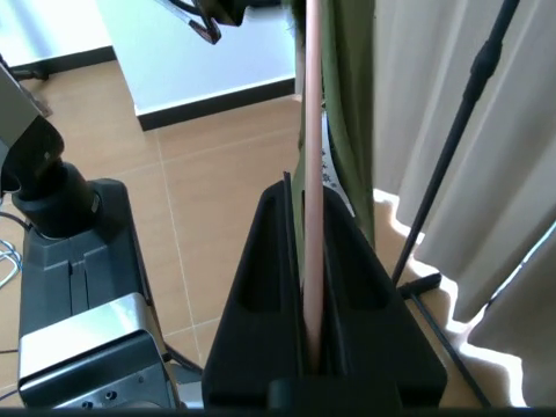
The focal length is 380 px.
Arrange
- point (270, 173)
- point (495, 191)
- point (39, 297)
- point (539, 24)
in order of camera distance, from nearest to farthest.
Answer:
point (39, 297), point (539, 24), point (495, 191), point (270, 173)

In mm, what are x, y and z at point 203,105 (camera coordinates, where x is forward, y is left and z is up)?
(1917, 383, 526)

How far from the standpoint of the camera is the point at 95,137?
6.227 feet

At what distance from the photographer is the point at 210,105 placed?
75.98 inches

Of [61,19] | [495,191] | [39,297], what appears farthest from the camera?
[61,19]

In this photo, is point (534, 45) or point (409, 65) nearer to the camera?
point (534, 45)

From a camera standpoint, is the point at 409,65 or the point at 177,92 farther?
the point at 177,92

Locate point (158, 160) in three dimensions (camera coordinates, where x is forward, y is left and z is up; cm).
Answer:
(173.6, 55.8, 22.3)

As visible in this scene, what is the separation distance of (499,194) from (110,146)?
168.2 centimetres

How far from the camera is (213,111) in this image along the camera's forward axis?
1.95 metres

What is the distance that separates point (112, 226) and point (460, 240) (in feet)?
2.96

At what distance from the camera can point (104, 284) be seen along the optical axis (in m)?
0.45

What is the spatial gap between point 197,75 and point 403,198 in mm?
1163

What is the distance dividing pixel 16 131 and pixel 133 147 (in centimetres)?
152.2

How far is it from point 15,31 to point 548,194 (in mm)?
2649

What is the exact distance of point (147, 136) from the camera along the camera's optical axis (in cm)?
185.6

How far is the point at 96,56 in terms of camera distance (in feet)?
7.67

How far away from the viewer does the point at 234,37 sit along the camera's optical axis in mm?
1753

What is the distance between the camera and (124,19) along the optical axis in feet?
5.01

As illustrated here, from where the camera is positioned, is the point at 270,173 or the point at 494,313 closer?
the point at 494,313

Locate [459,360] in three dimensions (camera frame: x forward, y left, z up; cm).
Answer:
(105.2, -50.9, -42.9)

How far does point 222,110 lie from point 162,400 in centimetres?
170.5

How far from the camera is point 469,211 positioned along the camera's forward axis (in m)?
0.95
